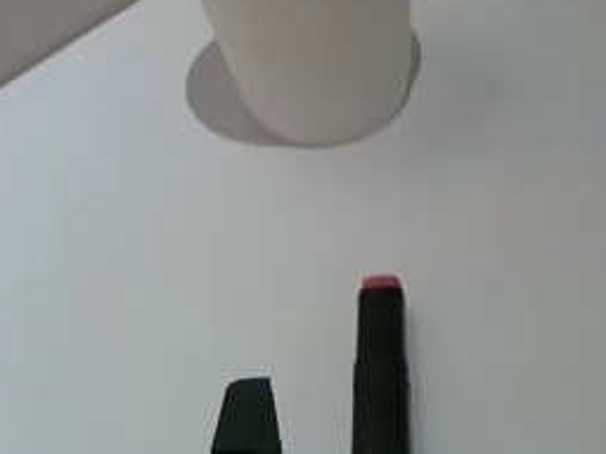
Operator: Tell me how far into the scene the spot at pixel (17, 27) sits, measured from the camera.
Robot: roughly 39.5 cm
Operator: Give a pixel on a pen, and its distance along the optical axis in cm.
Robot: (375, 417), 25.3 cm
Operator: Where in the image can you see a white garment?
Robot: white garment not found
